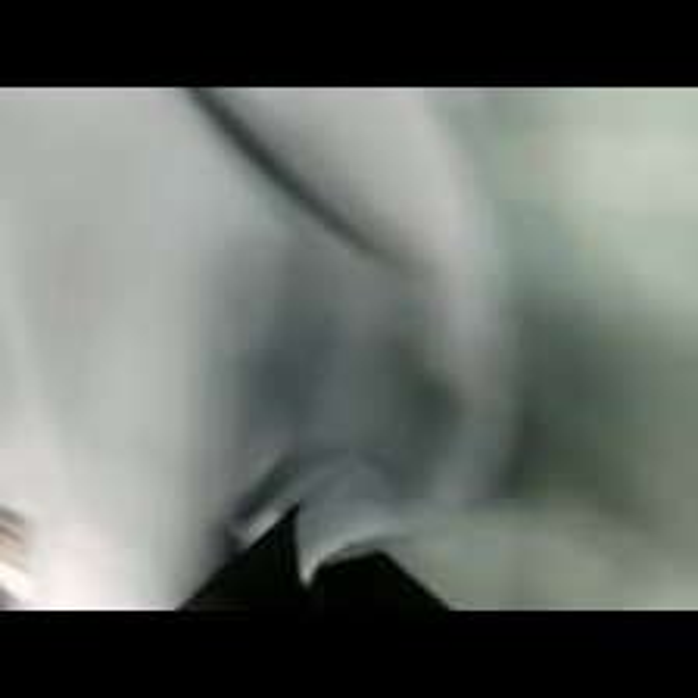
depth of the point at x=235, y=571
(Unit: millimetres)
I'd estimate 149 millimetres.
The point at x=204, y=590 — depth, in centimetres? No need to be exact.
Roughly 14 centimetres from the viewpoint.
